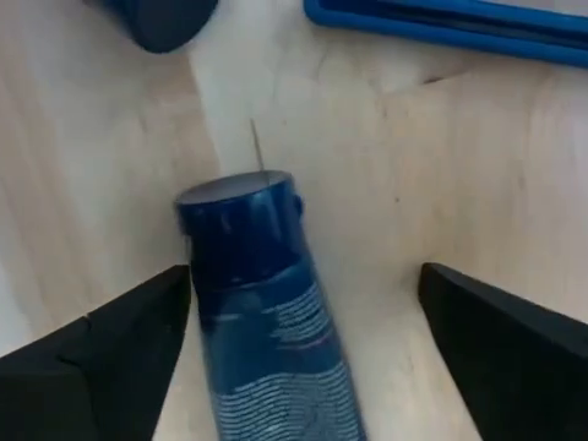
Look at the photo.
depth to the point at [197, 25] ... 0.094 m
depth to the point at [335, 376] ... 0.100 m
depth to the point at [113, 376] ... 0.064 m
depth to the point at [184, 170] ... 0.104 m
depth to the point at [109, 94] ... 0.102 m
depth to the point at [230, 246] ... 0.090 m
